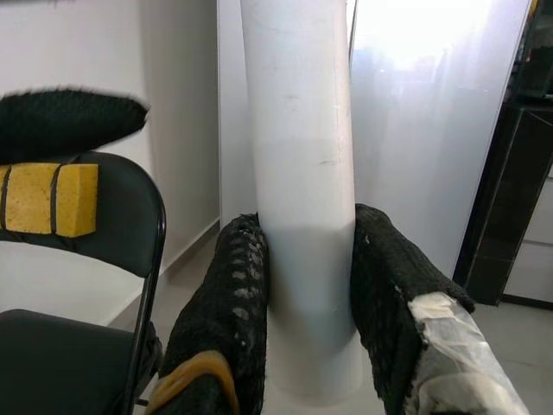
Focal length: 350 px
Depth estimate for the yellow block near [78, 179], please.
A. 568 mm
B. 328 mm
A
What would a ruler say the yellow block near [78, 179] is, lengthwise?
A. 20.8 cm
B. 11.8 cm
B
